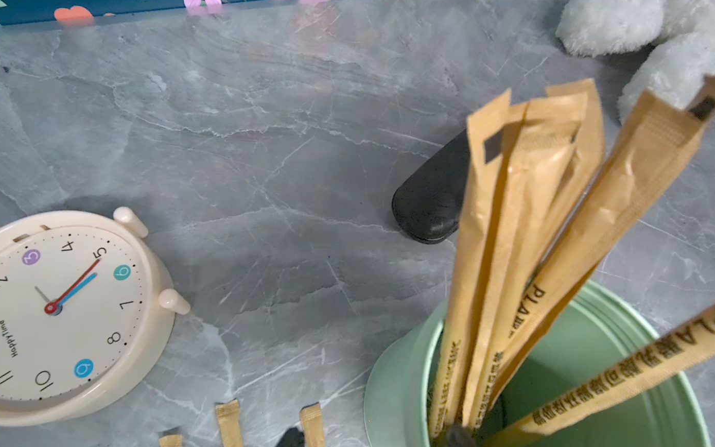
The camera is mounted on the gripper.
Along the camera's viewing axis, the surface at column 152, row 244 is 28.2 centimetres out.
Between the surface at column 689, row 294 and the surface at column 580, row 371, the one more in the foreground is the surface at column 580, row 371.
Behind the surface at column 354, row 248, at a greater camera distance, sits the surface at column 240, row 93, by 5.9 centimetres.
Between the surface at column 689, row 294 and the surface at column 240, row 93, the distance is 46.5 centimetres.
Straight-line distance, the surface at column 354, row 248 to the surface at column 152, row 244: 15.8 centimetres.
